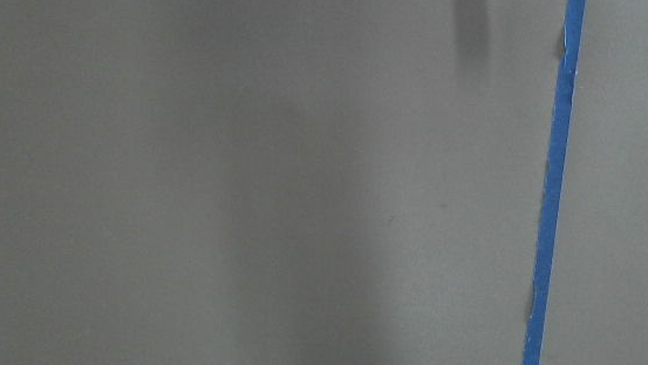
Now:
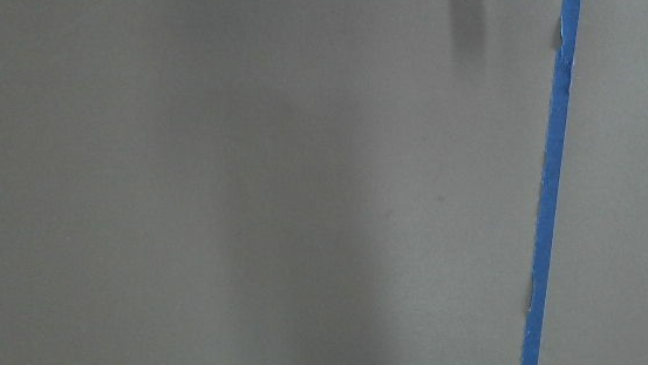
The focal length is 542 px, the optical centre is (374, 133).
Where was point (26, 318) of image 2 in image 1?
[29, 321]
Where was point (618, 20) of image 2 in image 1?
[620, 30]
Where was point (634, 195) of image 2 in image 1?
[635, 204]
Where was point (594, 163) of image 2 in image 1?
[596, 172]
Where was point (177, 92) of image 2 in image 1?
[182, 97]
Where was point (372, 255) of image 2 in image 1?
[374, 261]
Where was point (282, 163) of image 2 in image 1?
[286, 169]
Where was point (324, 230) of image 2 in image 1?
[326, 236]
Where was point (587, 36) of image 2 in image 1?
[590, 46]
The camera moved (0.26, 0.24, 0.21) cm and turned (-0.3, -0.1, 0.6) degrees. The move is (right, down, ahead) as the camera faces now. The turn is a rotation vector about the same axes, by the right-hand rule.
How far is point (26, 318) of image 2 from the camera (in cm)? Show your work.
Same point in image 1: (29, 321)
Lens distortion: small
Corrected for the turn = (29, 321) rotated by (0.3, 0.1, -0.6) degrees = (33, 321)
Shift in x = 33 - 26 = 7 px, too small to triangulate
Estimated depth ≈ 34.5 cm
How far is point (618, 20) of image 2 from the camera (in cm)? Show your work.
Same point in image 1: (620, 30)
Lens distortion: small
Corrected for the turn = (620, 30) rotated by (0.3, 0.1, -0.6) degrees = (620, 24)
Shift in y = 24 - 20 = 4 px, too small to triangulate
Estimated depth ≈ 30.2 cm
